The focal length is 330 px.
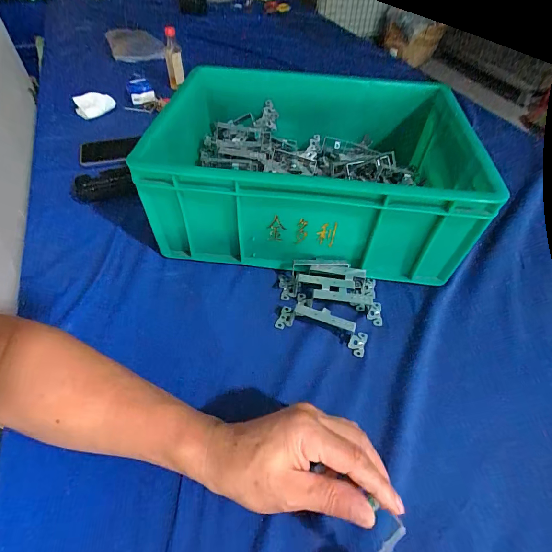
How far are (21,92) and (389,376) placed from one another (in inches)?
49.93

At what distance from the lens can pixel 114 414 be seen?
0.882 ft

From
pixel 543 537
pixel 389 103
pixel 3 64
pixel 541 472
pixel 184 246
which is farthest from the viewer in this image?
pixel 3 64

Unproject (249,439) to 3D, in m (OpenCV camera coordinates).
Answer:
(-0.020, 0.124, 0.249)

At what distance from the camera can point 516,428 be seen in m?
0.325

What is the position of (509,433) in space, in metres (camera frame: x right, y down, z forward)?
(0.227, 0.154, 0.322)

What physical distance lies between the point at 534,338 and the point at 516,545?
0.227 meters

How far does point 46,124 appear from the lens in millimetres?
649

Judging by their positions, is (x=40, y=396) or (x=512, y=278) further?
(x=512, y=278)

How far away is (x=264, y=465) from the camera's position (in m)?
0.235

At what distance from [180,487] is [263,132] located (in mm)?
491

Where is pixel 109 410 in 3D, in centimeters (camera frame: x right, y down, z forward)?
(-13.6, 11.0, 27.0)

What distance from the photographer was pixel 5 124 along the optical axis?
3.194ft

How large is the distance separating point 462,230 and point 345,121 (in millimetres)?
317

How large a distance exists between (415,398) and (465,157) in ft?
0.999

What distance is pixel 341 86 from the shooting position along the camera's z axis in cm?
52.2

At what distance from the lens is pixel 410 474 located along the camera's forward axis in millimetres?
299

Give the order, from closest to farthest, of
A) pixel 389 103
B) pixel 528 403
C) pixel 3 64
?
pixel 528 403 < pixel 389 103 < pixel 3 64

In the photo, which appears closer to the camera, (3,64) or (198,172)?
(198,172)

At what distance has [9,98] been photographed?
3.144 ft

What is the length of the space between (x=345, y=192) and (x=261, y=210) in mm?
94

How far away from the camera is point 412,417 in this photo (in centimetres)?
33.3
